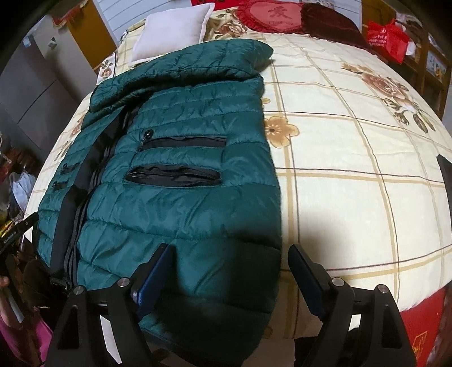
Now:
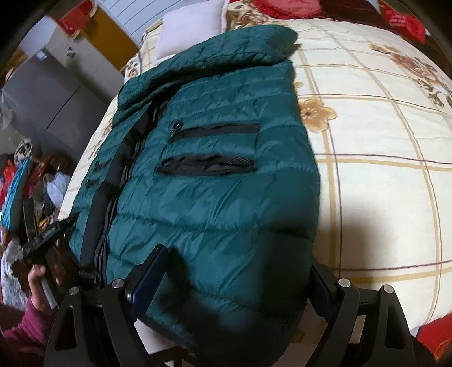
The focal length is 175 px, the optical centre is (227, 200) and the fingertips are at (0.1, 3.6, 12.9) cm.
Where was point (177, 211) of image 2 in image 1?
[149, 219]
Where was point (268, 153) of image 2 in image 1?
[233, 167]
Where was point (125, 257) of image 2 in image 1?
[96, 263]
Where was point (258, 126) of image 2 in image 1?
[225, 141]
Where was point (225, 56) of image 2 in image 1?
[200, 68]
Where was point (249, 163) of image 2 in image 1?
[215, 176]
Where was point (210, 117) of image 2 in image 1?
[180, 129]
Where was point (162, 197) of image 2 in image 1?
[134, 204]
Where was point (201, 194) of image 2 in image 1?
[172, 204]
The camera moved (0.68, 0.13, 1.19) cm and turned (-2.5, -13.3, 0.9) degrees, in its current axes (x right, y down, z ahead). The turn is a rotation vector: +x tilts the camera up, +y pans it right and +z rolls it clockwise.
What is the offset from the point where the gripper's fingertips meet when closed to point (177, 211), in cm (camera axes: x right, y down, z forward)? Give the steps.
Match in image 1: (149, 219)
Lens distortion: too large to triangulate
Estimated depth ≈ 13.6 cm
Right of the camera = (x - centre x) · depth / focal length = (177 - 227) · 13.6 / 175 = -3.9 cm
Down from the camera = (y - centre y) · depth / focal length = (211 - 200) · 13.6 / 175 = 0.9 cm
From the fingertips = (right, down, depth) - fingertips = (-3.9, 0.9, 13.6) - (0.1, 3.6, 12.9) = (-4.0, -2.7, 0.7) cm
Between the fingers? no
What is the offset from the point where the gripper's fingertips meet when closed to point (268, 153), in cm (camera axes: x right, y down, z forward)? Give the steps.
Match in image 1: (233, 167)
Lens distortion: small
Without the rotation = (233, 167) rotated by (2.5, 13.3, -0.9) degrees = (274, 157)
Shift in x = 274 - 268 = 6 px, too small to triangulate
Estimated depth ≈ 12.8 cm
Right of the camera ≈ 3.1 cm
Down from the camera ≈ -3.6 cm
From the fingertips = (right, down, depth) - fingertips = (3.1, -3.6, 12.8) - (0.1, 3.6, 12.9) = (3.0, -7.2, -0.1) cm
Between the fingers? no
